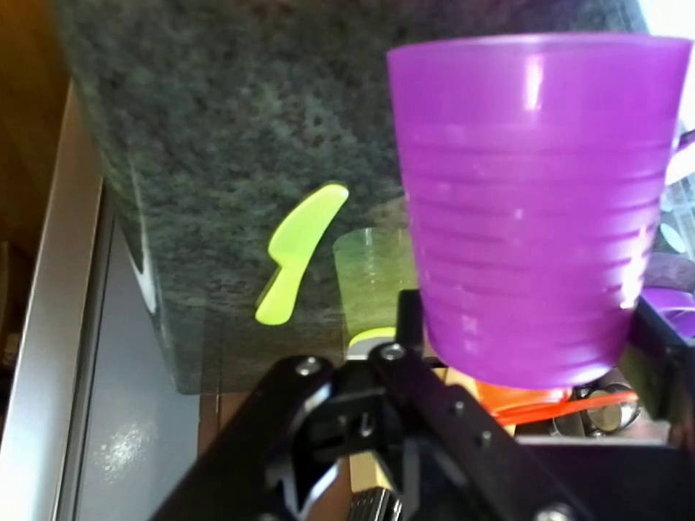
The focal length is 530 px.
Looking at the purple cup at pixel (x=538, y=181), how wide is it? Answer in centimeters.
5.9 cm.
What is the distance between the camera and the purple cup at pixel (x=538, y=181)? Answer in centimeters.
11.0 cm.
